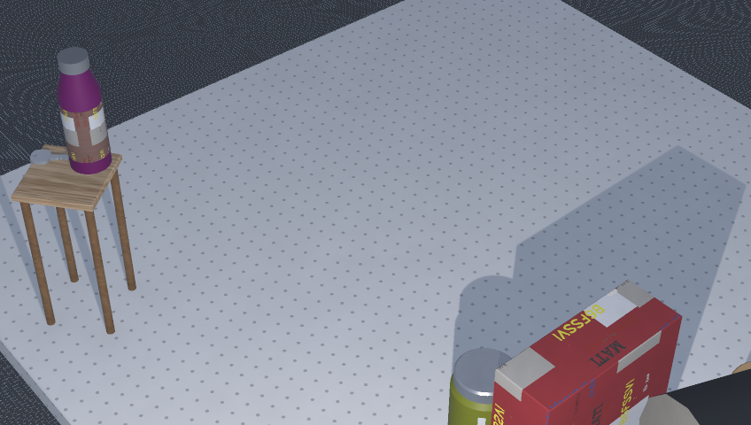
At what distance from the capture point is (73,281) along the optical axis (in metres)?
1.529

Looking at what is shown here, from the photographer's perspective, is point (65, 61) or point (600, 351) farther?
point (65, 61)

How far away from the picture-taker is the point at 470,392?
1.211m

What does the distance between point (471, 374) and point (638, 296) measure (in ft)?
0.549

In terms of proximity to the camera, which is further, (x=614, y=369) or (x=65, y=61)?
(x=65, y=61)

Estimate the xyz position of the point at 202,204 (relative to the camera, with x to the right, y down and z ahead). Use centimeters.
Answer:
(-21.2, -0.9, 163.5)

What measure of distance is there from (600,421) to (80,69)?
599mm

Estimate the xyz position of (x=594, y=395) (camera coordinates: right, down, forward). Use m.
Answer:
(0.187, 0.156, 1.142)

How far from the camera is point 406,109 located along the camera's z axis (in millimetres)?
1786

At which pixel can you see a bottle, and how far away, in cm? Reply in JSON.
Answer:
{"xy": [82, 113], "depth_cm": 133.0}

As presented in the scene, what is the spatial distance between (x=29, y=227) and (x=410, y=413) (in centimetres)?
43.9

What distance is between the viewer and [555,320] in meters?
1.483

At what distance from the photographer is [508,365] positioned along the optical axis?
1.137m

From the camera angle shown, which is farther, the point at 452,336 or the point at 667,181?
the point at 667,181

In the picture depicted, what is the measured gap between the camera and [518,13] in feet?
6.458

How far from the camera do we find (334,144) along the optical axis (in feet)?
5.666

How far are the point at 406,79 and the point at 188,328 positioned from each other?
54.0 cm

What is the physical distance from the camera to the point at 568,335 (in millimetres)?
1164
